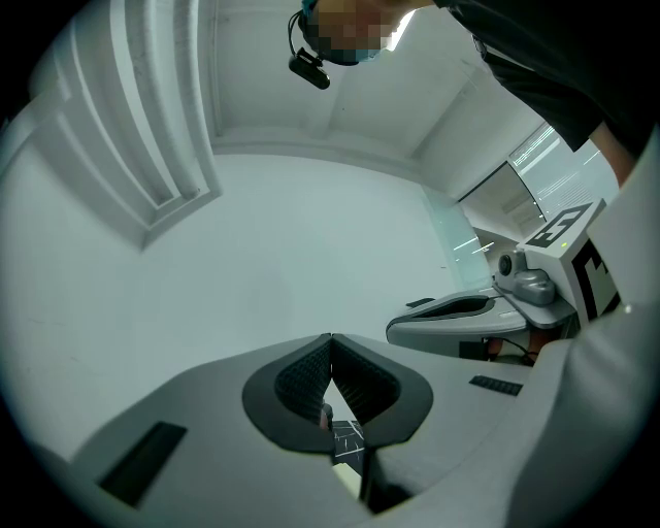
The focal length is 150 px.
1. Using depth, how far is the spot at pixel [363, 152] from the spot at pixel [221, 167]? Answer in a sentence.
The distance separating the spot at pixel [363, 152] and the spot at pixel [221, 167] is roughly 171 cm.
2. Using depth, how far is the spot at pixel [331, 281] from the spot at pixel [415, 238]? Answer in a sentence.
The distance separating the spot at pixel [331, 281] and the spot at pixel [415, 238] is roughly 90 cm.
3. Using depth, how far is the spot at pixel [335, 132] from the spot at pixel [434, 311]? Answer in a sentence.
The distance separating the spot at pixel [335, 132] and the spot at pixel [434, 311] is roughly 251 cm.
